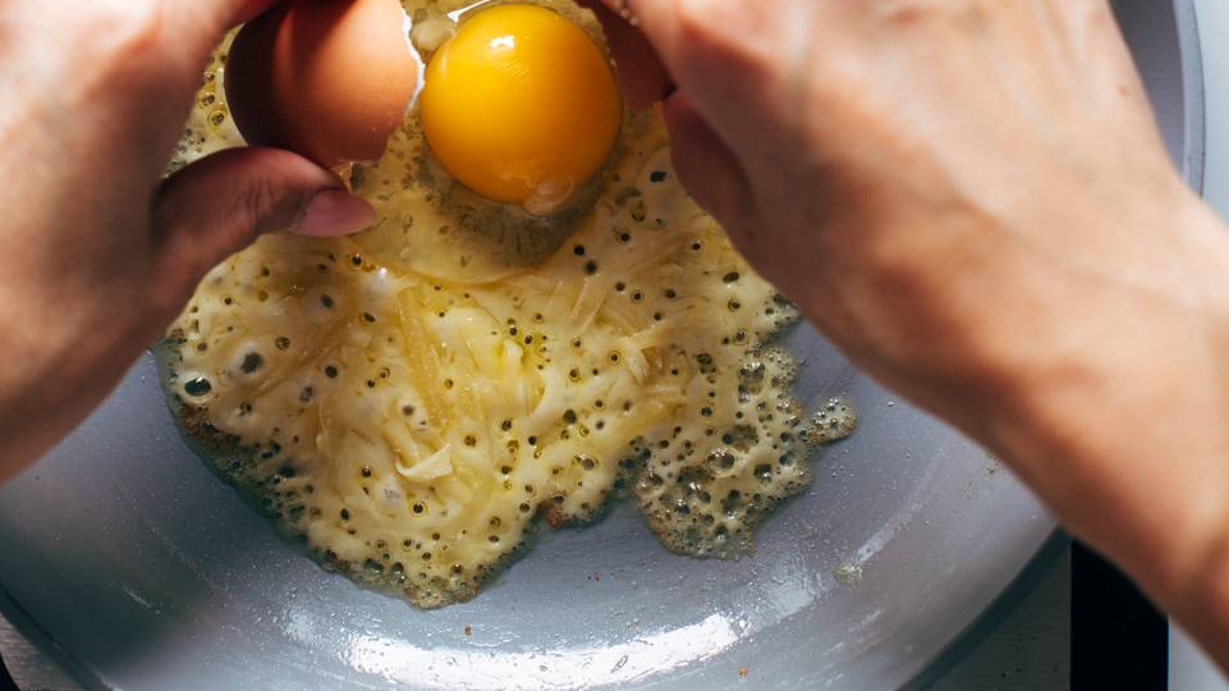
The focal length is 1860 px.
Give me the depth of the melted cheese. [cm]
From the lens, the melted cheese is about 41.4cm away.
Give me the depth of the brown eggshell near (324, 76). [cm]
From the lens, the brown eggshell near (324, 76) is about 35.5cm away.
